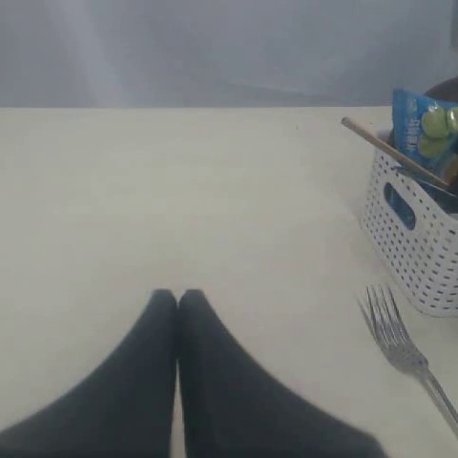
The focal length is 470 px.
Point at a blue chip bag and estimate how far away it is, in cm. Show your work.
Position in the image: (426, 123)
Endpoints: (409, 157), (435, 99)
Span in the image = sqrt((435 - 409)**2 + (157 - 99)**2) = 64 px
Physical span ~ 5.1 cm
Distance = focal length * physical span / span in the image = 470 * 5.1 / 64 = 37.5 cm
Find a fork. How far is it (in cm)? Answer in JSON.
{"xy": [380, 310], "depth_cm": 36.5}
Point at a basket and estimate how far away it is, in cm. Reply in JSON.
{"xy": [435, 257], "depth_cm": 33.5}
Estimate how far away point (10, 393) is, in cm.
29.6
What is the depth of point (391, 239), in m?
0.395
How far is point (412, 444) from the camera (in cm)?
28.0
